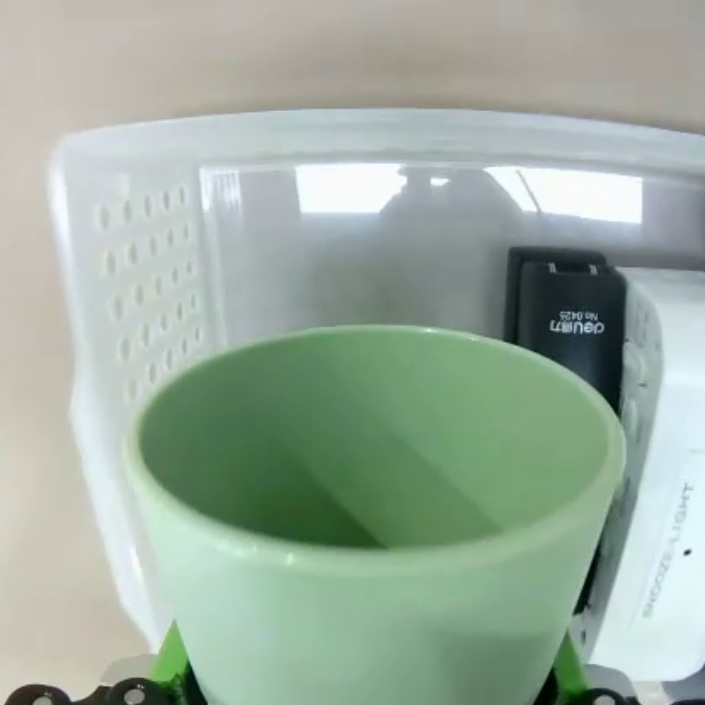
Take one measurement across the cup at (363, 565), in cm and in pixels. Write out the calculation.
Real size ≈ 5.7 cm
Edge pixels: (158, 559), (584, 573)
Size in the image = √((584 - 158)² + (573 - 559)²) = 426 px
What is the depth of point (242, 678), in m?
0.082
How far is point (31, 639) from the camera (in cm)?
34.2
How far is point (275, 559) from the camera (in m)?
0.067
